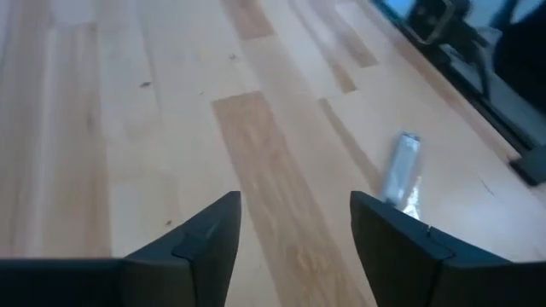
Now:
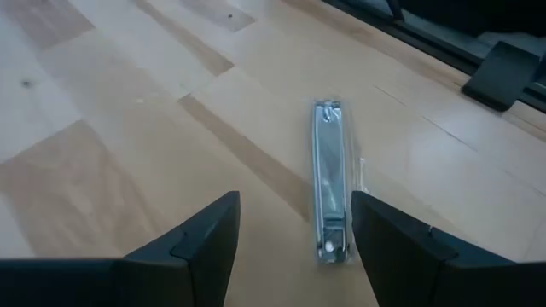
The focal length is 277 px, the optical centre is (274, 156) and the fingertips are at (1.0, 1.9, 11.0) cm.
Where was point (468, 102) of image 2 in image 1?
[512, 174]
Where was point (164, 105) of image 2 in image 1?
[309, 100]
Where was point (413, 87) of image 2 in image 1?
[474, 149]
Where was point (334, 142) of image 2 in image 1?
[406, 158]
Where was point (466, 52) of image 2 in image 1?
[528, 138]
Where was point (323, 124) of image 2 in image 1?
[403, 146]
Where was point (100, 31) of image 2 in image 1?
[279, 37]
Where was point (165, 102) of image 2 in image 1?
[310, 99]
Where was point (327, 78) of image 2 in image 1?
[416, 120]
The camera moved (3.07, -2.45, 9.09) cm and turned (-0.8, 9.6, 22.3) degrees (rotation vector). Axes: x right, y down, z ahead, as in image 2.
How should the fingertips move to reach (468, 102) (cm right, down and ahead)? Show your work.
Same point in image 1: (512, 174)
Lens distortion: small
Corrected for the turn = (512, 174) rotated by (0.8, -9.6, -22.3) degrees = (432, 95)
Shift in x = 432 - 468 = -36 px
Pixels from centre = 432 - 274 = 158 px
Depth = (focal length * move right - pixels from centre * move ahead) / shift = (277 * 3.07 - 158 * 9.09) / (-36) = (850.39 - 1436.22) / (-36) = -585.83 / (-36) = 16.3 cm
Right of the camera = (x - centre x) * depth / focal length = (468 - 274) * 16.3 / 277 = 11.4 cm
Down from the camera = (y - centre y) * depth / focal length = (102 - 156) * 16.3 / 277 = -3.2 cm
From the fingertips = (right, down, depth) - fingertips = (11.4, -3.2, 16.3) - (1.0, 1.9, 11.0) = (10.4, -5.1, 5.3) cm
Between the fingers? no
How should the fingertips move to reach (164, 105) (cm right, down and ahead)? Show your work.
Same point in image 1: (309, 100)
Lens distortion: small
Corrected for the turn = (309, 100) rotated by (0.8, -9.6, -22.3) degrees = (239, 96)
Shift in x = 239 - 164 = 75 px
Pixels from centre = 239 - 274 = -35 px
Depth = (focal length * move right - pixels from centre * move ahead) / shift = (277 * 3.07 - (-35) * 9.09) / 75 = (850.39 - (-318.15)) / 75 = 1168.54 / 75 = 15.6 cm
Right of the camera = (x - centre x) * depth / focal length = (164 - 274) * 15.6 / 277 = -6.2 cm
Down from the camera = (y - centre y) * depth / focal length = (105 - 156) * 15.6 / 277 = -2.9 cm
From the fingertips = (right, down, depth) - fingertips = (-6.2, -2.9, 15.6) - (1.0, 1.9, 11.0) = (-7.2, -4.8, 4.6) cm
Between the fingers? no
